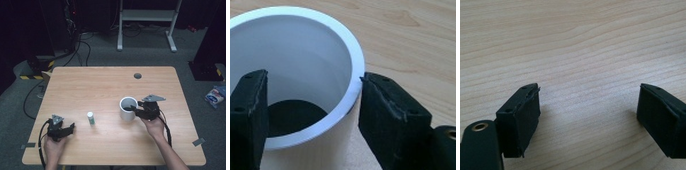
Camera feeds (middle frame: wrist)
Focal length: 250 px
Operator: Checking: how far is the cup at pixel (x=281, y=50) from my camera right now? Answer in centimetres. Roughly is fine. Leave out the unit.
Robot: 16
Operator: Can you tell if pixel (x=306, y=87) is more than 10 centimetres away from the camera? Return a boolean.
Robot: true
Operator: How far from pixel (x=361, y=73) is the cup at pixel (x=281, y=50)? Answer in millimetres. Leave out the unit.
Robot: 73
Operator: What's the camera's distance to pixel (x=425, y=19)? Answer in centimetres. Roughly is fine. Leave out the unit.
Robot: 29
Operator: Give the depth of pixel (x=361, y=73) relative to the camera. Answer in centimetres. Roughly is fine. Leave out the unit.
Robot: 11
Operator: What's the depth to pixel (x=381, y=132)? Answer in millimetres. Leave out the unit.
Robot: 90
